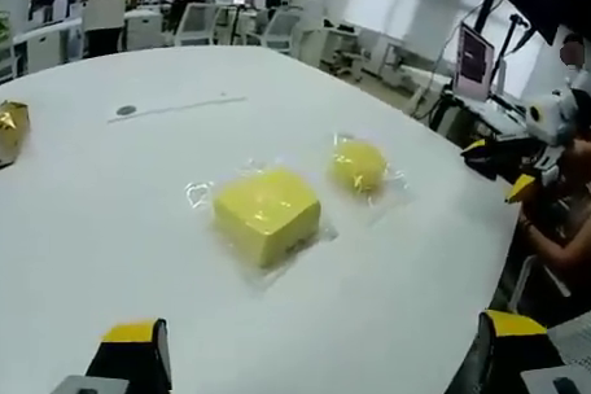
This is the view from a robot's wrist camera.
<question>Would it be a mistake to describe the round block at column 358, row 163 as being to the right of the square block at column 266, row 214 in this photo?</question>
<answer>no</answer>
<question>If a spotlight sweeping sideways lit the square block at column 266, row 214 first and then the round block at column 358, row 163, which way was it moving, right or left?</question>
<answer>right</answer>
